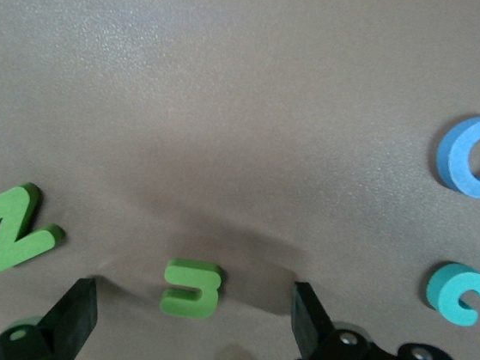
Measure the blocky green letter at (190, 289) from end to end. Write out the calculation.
Physical span: about 2.4 cm
Opposite edges: (187, 317), (195, 261)
Span in pixels = sqrt((195 - 187)^2 + (317 - 261)^2) = 57 px
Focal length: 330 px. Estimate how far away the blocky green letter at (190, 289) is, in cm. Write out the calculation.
Distance from the camera = focal length * physical span / span in pixels = 330 * 2.4 / 57 = 13.9 cm
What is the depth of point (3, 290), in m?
0.150
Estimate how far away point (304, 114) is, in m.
0.135
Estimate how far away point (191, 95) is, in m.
0.134
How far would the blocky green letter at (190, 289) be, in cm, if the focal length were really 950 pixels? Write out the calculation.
Distance from the camera = focal length * physical span / span in pixels = 950 * 2.4 / 57 = 40.0 cm
